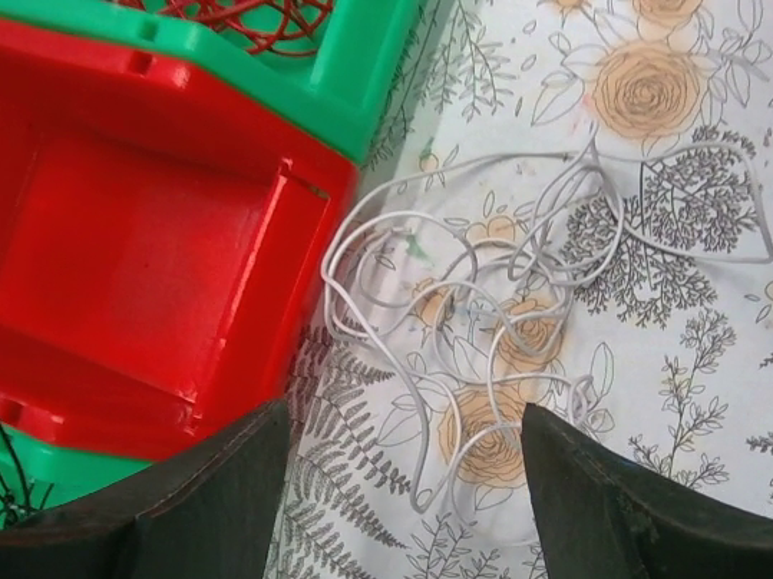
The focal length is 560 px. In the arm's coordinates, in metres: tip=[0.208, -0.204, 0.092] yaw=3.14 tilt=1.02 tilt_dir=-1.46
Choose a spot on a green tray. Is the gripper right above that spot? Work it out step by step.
Green tray: at (330, 92)
Going straight down, the gripper lands at: (442, 419)
Error right in the image ≈ -0.032 m
Error up in the image ≈ 0.112 m
Image right, in the arm's axes = (cos(yaw), sin(yaw)) = (cos(3.14), sin(3.14)) = (-1.000, 0.002)
Image up, in the arm's axes = (-sin(yaw), cos(yaw)) = (-0.002, -1.000)
Move = error right · image right + error up · image up = -0.032 · (-1.000, 0.002) + 0.112 · (-0.002, -1.000) = (0.032, -0.112) m
Target = tip + move = (0.208, -0.204) + (0.032, -0.112) = (0.240, -0.316) m
Length of the move = √(0.032² + (-0.112)²) = 0.116 m
Lined up (within 0.02 m)? 0.116 ≥ 0.02, so no
